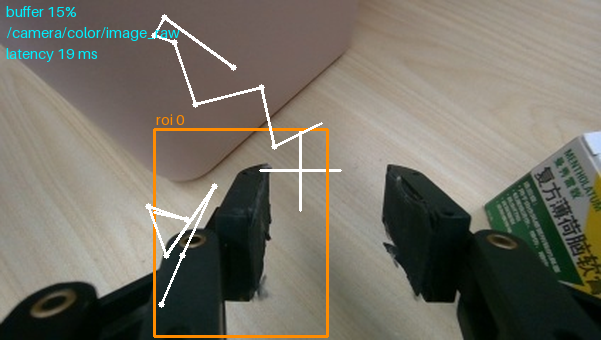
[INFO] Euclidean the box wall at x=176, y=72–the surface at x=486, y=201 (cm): 15
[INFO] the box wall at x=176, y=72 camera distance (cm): 11
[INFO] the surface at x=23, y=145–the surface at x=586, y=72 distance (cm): 33
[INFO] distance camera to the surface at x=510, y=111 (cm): 17
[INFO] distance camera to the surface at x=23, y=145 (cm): 18
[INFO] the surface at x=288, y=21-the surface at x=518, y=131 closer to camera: surface at x=288, y=21
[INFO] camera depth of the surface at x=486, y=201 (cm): 15
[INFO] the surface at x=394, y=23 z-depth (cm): 20
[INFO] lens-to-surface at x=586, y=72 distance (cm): 18
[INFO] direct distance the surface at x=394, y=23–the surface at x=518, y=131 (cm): 10
